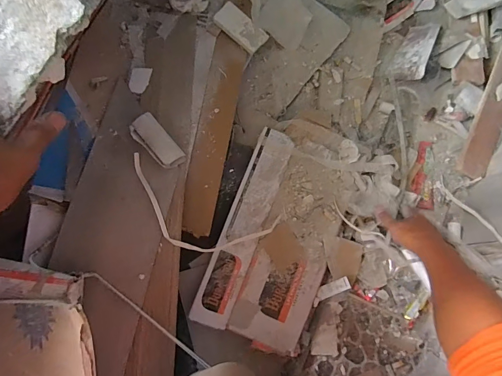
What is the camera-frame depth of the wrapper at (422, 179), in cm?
73.7
